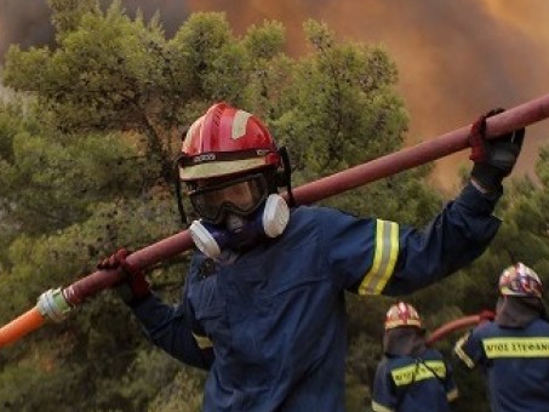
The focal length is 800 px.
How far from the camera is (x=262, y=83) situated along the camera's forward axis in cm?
1307

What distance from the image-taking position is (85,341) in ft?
45.1

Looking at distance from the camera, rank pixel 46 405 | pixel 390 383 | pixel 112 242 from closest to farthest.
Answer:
pixel 390 383 < pixel 112 242 < pixel 46 405

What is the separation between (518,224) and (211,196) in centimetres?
2046

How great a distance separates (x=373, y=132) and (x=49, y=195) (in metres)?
6.20

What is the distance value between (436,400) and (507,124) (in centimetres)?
455

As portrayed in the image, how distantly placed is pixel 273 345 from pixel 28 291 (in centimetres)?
1005

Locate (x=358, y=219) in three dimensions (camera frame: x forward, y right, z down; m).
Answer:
(2.97, 0.30, 0.05)

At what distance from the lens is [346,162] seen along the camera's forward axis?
12699mm

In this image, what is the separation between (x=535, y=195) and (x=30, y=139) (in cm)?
1486

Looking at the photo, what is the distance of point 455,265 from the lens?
9.25ft

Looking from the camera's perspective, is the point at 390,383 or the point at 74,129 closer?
the point at 390,383

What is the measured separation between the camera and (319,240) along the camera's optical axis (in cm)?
294

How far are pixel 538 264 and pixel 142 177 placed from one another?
39.3ft

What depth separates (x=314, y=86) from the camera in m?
12.9

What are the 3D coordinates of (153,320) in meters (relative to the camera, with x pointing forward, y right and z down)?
(3.64, -0.56, 0.52)

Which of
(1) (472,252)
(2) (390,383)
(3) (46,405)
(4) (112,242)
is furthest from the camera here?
(3) (46,405)

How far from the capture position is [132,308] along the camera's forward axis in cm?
381

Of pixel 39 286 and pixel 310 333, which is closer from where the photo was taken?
pixel 310 333

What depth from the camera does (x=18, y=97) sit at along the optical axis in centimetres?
1872

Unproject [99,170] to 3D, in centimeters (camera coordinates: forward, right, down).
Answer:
(1321, -291, -60)

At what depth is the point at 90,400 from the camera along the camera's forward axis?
13.5 metres

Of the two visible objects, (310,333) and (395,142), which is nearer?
(310,333)
